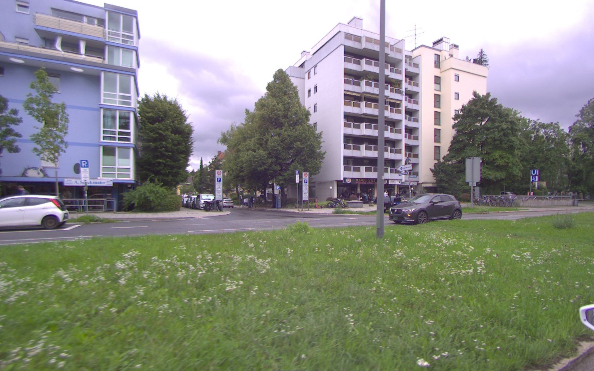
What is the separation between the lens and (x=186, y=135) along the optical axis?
92.9ft

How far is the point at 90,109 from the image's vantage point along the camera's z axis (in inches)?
952

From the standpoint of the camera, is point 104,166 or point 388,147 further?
point 388,147

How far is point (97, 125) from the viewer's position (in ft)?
80.0

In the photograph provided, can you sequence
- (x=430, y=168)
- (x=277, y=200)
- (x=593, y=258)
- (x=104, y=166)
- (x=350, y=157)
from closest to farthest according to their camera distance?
(x=593, y=258)
(x=104, y=166)
(x=277, y=200)
(x=350, y=157)
(x=430, y=168)

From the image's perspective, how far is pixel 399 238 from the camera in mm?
6910

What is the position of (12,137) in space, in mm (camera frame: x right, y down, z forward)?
(-17797, -2999, 18879)

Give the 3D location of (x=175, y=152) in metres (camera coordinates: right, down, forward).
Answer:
(-11.01, -3.04, 27.05)

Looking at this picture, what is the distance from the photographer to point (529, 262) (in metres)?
5.17

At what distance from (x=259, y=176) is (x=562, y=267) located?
126 ft

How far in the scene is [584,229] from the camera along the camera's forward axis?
10.4 meters

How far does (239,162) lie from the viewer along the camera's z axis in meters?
42.9

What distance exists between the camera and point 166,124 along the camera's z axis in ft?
83.4

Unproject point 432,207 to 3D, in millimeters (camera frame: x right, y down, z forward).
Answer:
(6746, 960, 15408)

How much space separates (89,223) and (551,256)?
17392 millimetres

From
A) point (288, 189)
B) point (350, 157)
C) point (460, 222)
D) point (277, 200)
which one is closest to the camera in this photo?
point (460, 222)

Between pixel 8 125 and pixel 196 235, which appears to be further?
pixel 8 125

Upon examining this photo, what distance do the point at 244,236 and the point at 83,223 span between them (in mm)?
11599

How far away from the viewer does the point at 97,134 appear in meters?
24.4

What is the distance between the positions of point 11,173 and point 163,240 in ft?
70.0

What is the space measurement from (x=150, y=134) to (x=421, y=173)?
40.6 metres

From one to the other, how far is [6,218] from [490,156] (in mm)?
52399

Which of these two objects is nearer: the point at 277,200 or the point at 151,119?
the point at 151,119
